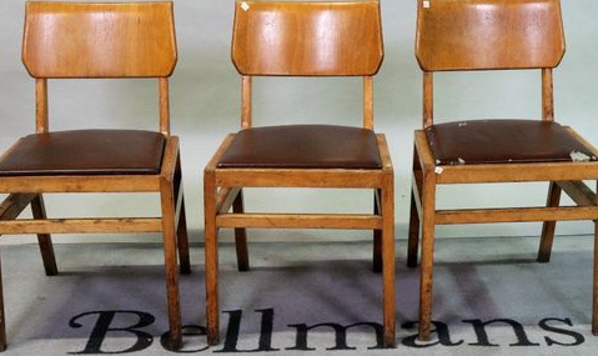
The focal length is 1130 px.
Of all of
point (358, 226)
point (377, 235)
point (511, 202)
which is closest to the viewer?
point (358, 226)

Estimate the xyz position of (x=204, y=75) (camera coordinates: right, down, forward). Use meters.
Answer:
(-0.35, -0.38, 4.17)

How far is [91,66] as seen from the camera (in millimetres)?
3202

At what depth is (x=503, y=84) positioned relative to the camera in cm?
423

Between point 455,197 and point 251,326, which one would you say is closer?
point 251,326

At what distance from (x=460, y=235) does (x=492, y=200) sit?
0.40 meters

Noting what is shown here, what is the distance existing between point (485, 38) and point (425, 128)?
12.3 inches

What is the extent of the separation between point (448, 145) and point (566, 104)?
1.46 m

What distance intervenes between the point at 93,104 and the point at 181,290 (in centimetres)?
123

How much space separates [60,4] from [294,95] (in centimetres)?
124

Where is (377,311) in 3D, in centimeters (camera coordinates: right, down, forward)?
(21, 36, 308)

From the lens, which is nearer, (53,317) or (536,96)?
(53,317)

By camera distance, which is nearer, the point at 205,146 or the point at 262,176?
the point at 262,176

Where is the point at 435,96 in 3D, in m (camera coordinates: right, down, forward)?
(0.51, -0.30, 4.23)

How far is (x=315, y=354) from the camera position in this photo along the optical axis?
111 inches

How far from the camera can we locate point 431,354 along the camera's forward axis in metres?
2.80

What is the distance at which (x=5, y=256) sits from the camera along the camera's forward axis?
3.55 m

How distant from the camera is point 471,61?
3.20 meters

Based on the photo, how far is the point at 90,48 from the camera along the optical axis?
3.19 m

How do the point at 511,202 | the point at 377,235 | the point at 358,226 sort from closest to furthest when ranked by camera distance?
the point at 358,226 → the point at 377,235 → the point at 511,202

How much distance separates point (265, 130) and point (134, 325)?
630mm

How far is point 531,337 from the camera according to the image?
2.88 m

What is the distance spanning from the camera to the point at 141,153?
289cm
